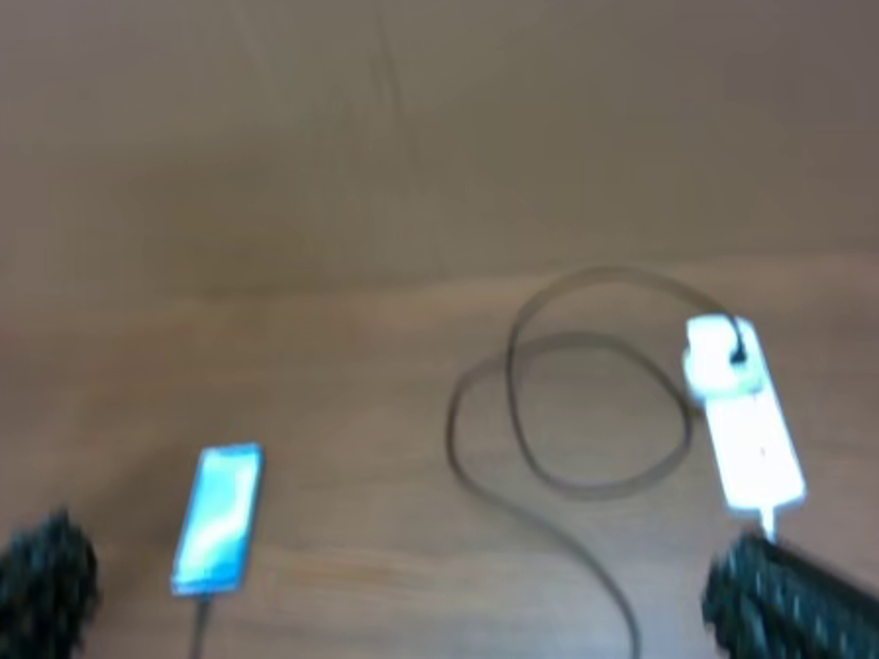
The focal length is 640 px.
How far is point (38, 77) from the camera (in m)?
0.72
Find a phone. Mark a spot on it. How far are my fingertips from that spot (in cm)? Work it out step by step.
Where the fingertips would meet: at (416, 560), depth ≈ 9.5 cm
Phone: at (212, 552), depth ≈ 65.8 cm
Ahead = object depth - fingertip depth = 65.8 - 9.5 = 56.3 cm
Right of the fingertips ≈ -21.3 cm
Down from the fingertips ≈ 20.0 cm
Distance = sqrt(ahead^2 + right^2 + down^2) = sqrt(56.3^2 + (-21.3)^2 + 20.0^2) = 63.4 cm
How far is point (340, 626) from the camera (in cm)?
58.3
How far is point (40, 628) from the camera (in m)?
0.08
